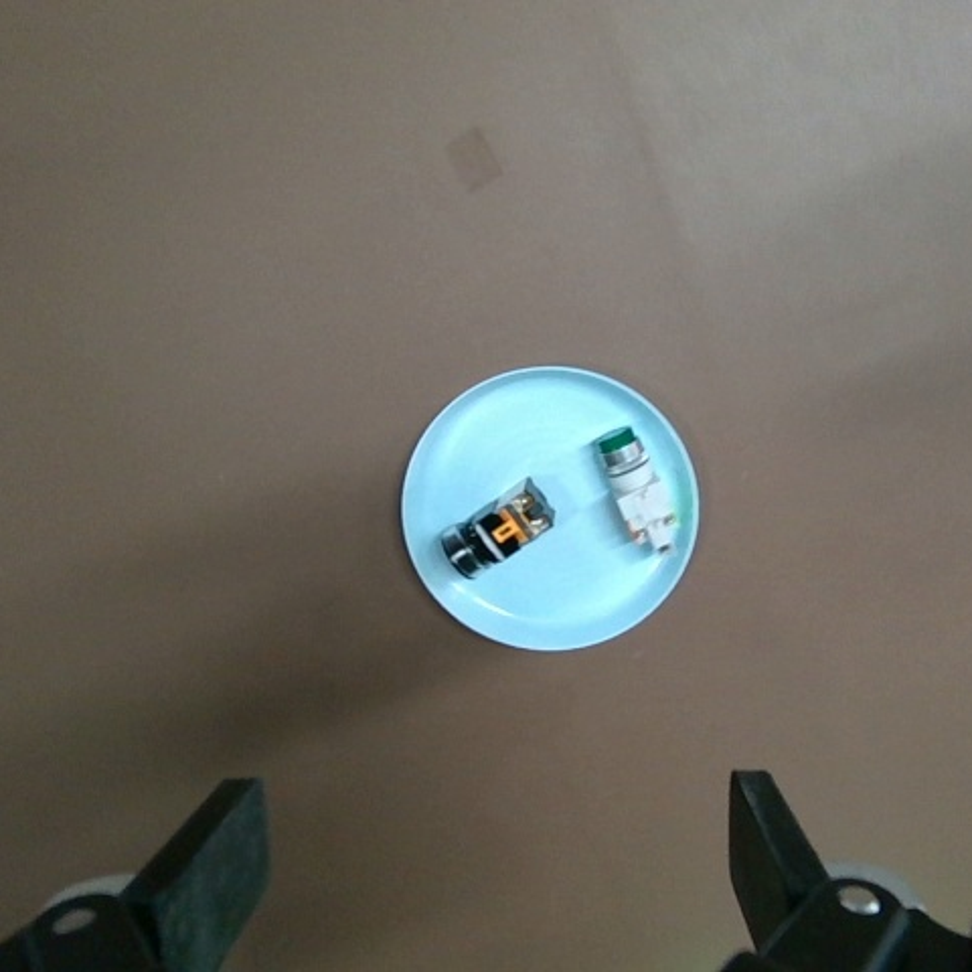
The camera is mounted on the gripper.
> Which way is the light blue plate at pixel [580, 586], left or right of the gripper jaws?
right
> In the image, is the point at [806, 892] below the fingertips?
yes
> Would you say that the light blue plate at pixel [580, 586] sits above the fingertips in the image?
yes
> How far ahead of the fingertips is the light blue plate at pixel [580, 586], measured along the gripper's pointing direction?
approximately 0.348 m
